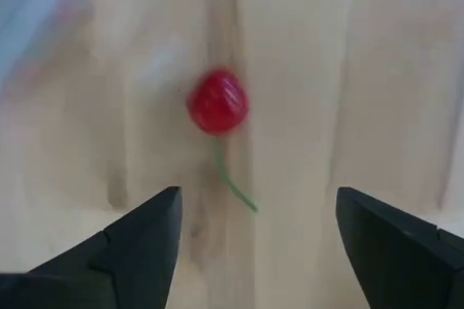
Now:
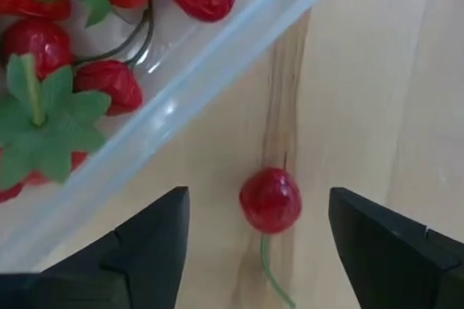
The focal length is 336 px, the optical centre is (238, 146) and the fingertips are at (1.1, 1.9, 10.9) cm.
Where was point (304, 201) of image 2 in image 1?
[253, 99]
